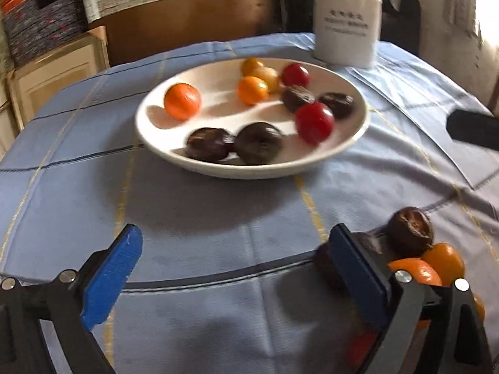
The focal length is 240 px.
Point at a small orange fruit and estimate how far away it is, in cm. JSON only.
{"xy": [183, 99], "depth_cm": 25.7}
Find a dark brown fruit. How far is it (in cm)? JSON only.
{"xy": [295, 95], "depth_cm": 25.2}
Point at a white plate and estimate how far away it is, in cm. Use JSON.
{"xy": [163, 134], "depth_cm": 24.2}
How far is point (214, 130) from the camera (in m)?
0.210
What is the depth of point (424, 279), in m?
0.084
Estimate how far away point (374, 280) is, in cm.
6.4
